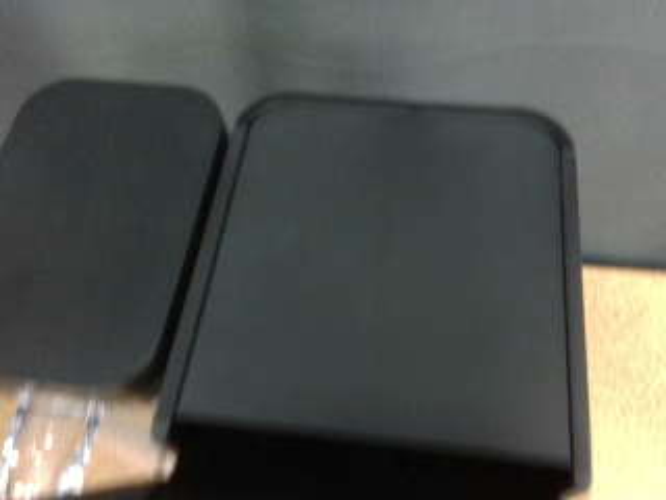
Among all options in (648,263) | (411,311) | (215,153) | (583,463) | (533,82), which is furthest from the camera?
(648,263)

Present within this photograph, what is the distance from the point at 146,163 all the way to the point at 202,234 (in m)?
0.034

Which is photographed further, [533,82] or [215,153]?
[533,82]

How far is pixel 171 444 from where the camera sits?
17.8 centimetres

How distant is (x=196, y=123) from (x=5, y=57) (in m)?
0.261

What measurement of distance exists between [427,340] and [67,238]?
0.119m

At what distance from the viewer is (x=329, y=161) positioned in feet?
0.717

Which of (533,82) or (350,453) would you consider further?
(533,82)

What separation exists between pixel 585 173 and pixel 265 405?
35.8cm

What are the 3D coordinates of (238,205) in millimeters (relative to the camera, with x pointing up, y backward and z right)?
(15, -212, -35)

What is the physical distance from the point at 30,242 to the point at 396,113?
0.130 metres

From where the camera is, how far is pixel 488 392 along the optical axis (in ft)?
0.589

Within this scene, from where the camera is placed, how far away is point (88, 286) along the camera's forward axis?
19.8 centimetres

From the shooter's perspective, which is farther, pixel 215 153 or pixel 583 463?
pixel 215 153

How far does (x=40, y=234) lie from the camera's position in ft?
0.681

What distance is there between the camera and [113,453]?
0.219 metres

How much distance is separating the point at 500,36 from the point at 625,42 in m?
0.074

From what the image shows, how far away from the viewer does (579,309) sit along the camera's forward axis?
19.1 cm

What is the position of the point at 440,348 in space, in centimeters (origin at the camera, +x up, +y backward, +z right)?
(-2.9, -18.6, 2.8)

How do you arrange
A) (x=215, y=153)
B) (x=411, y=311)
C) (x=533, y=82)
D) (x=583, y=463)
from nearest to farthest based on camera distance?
1. (x=583, y=463)
2. (x=411, y=311)
3. (x=215, y=153)
4. (x=533, y=82)

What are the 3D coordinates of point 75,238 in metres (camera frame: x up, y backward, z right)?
(0.003, -0.206, -0.086)

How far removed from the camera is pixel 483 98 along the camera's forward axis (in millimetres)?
409

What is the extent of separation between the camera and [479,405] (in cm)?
17.8
